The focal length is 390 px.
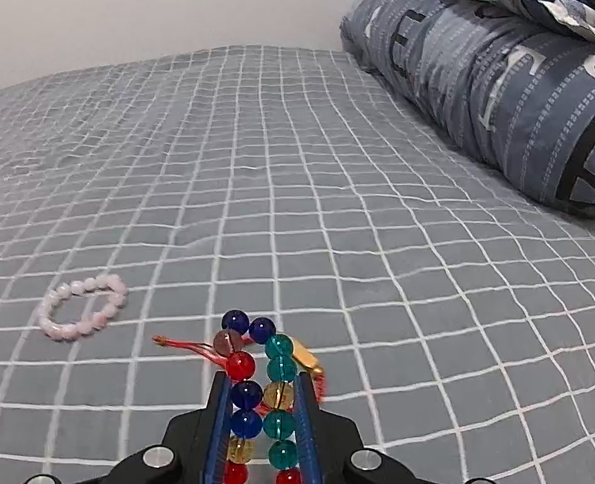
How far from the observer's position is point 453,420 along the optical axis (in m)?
0.20

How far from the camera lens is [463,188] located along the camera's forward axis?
1.606ft

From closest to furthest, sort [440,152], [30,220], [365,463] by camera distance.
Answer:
1. [365,463]
2. [30,220]
3. [440,152]

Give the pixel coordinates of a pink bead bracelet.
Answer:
(82, 307)

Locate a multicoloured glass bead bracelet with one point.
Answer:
(259,421)

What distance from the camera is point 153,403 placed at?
20.7cm

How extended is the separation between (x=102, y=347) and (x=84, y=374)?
0.086 feet

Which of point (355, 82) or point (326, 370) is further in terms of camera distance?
point (355, 82)

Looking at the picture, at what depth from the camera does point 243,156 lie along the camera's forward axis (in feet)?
1.81

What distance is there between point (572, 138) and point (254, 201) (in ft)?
1.27

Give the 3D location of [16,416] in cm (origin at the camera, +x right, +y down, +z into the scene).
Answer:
(-18.2, 10.8, 18.2)

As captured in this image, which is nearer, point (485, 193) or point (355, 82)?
point (485, 193)

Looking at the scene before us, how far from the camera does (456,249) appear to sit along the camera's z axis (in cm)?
34.7

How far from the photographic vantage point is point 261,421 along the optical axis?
0.11m

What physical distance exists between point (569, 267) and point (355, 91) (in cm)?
65.2

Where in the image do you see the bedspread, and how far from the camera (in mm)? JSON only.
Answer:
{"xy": [319, 196], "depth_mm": 441}

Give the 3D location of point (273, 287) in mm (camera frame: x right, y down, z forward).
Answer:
(-19, 35, 301)

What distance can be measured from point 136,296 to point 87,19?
42.78 inches

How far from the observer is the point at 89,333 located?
0.25m

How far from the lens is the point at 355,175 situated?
1.652ft
